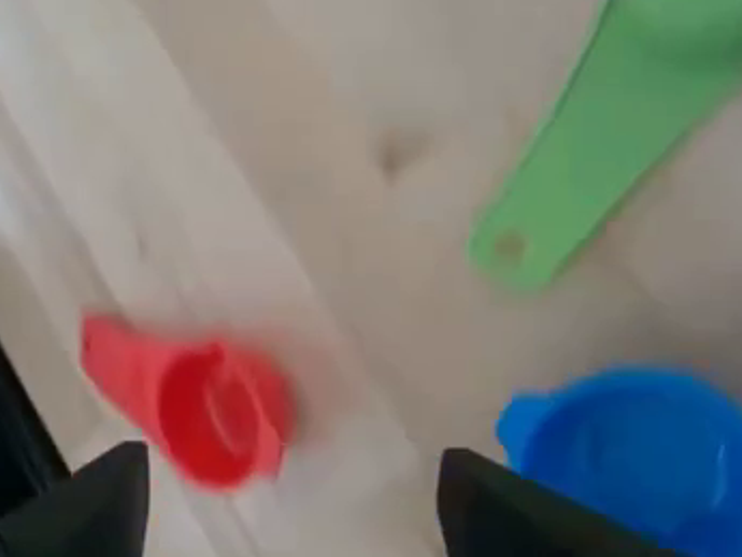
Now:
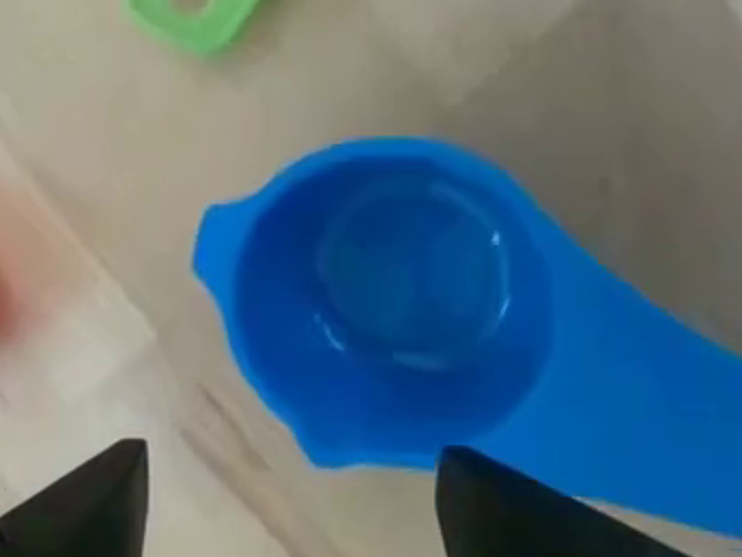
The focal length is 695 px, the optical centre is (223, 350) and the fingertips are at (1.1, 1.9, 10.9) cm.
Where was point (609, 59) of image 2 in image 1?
out of view
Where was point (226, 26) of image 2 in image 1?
[539, 278]
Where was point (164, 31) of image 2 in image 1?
[490, 272]
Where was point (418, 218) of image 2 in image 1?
[669, 429]
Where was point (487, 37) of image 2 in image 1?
[724, 302]
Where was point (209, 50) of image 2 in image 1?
[520, 288]
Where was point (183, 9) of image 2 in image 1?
[505, 260]
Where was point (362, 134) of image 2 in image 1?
[621, 355]
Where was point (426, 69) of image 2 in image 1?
[672, 316]
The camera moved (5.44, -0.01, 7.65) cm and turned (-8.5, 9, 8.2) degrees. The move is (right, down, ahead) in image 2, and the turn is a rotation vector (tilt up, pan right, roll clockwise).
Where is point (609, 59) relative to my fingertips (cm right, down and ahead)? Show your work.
In image 1: out of view, so can't triangulate
Depth ≈ 12.8 cm
Right of the camera = (x − centre x) × depth ÷ focal length = (609 − 223) × 12.8 ÷ 695 = 7.1 cm
Down from the camera = (y − centre y) × depth ÷ focal length = (59 − 350) × 12.8 ÷ 695 = -5.4 cm
Offset = (right, down, depth) − fingertips = (7.1, -5.4, 12.8) − (1.1, 1.9, 10.9) = (6.0, -7.3, 1.9) cm
If I closed now, would that point be between the fingertips? no
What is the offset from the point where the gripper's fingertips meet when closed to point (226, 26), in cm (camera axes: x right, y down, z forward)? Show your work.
In image 1: (539, 278)
Lens distortion: small
With the camera's turn undone = (539, 278) rotated by (8.5, -9, -8.2) degrees = (403, 142)
Disparity in x = 403 − 226 = 177 px
Pixels from centre = 403 − 223 = 180 px
Depth = (focal length × move right − pixels from centre × move ahead) ÷ disparity = (695 × 5.44 − 180 × 7.65) ÷ 177 = (3780.8 − 1377) ÷ 177 = 2403.8 ÷ 177 = 13.6 cm
Right of the camera = (x − centre x) × depth ÷ focal length = (226 − 223) × 13.6 ÷ 695 = 0.1 cm
Down from the camera = (y − centre y) × depth ÷ focal length = (26 − 350) × 13.6 ÷ 695 = -6.3 cm
Offset = (right, down, depth) − fingertips = (0.1, -6.3, 13.6) − (1.1, 1.9, 10.9) = (-1.0, -8.2, 2.7) cm
If I closed now, would that point be between the fingertips? no
